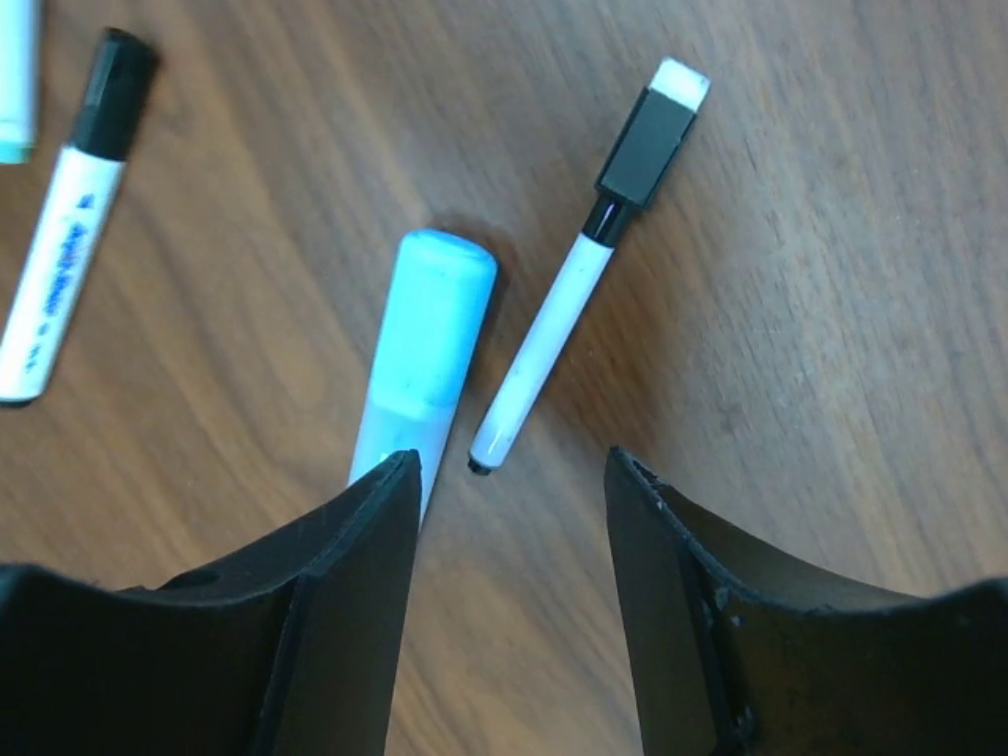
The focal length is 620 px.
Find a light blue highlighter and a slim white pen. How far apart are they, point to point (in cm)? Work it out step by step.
Light blue highlighter: pixel (443, 276), depth ≈ 14.3 cm
Slim white pen: pixel (663, 114), depth ≈ 12.7 cm
Gap in the image plane ≈ 5.6 cm
Depth gap = 14.3 - 12.7 = 1.6 cm
Total distance = sqrt(gap in the image plane^2 + depth gap^2) = sqrt(5.6^2 + 1.6^2) = 5.8 cm
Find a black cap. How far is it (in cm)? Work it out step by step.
Position in the image: (123, 66)
Edge pixels: (95, 154), (134, 36)
Size in the image = sqrt((134 - 95)^2 + (154 - 36)^2) = 124 px
Actual size ≈ 3.1 cm
Distance from the camera = focal length * actual size / size in the image = 620 * 3.1 / 124 = 15.5 cm
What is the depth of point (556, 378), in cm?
16.6
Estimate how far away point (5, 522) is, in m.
0.225
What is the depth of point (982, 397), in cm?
14.8
